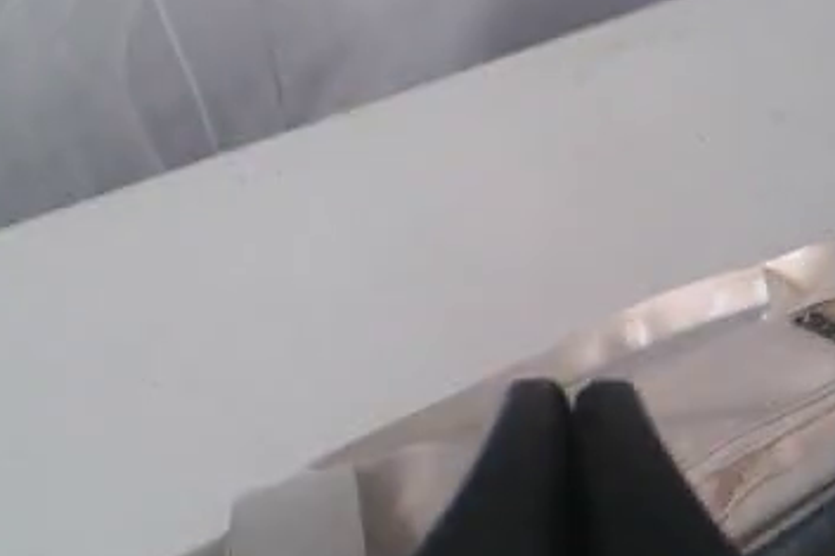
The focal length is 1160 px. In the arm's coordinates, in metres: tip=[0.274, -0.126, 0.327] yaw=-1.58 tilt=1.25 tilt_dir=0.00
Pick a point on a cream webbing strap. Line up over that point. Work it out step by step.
Cream webbing strap: at (301, 550)
Spot straight below the gripper: below the picture
Error right in the picture ≈ -0.091 m
Error up in the picture ≈ 0.142 m
Picture right, in the arm's axes = (cos(yaw), sin(yaw)) = (cos(-1.58), sin(-1.58)) = (-0.009, -1.000)
Picture up, in the arm's axes = (-sin(yaw), cos(yaw)) = (1.000, -0.009)
Move = error right × picture right + error up × picture up = -0.091 × (-0.009, -1.000) + 0.142 × (1.000, -0.009) = (0.143, 0.090) m
Goal = tip + move = (0.274, -0.126) + (0.143, 0.090) = (0.417, -0.036) m
Length of the move = √(0.143² + 0.090²) = 0.169 m
Already lined up (within 0.02 m)? 0.169 ≥ 0.02, so no
